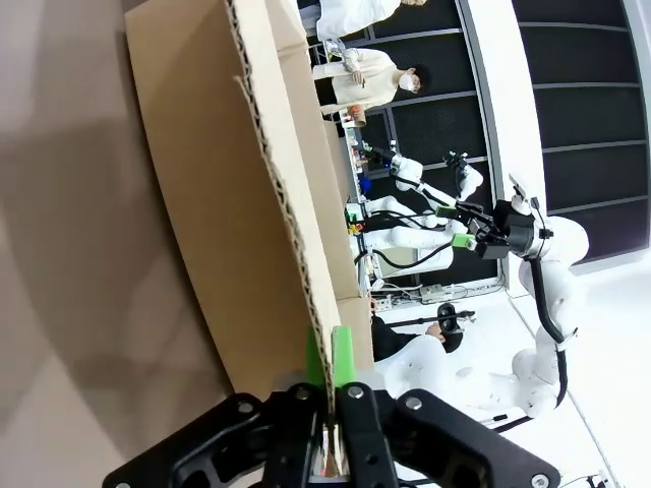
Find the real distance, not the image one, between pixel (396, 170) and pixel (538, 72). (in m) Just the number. 3.50
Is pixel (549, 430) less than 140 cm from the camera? no
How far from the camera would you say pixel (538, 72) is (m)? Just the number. 3.81
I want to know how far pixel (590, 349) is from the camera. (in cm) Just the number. 341
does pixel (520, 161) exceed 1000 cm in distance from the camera no
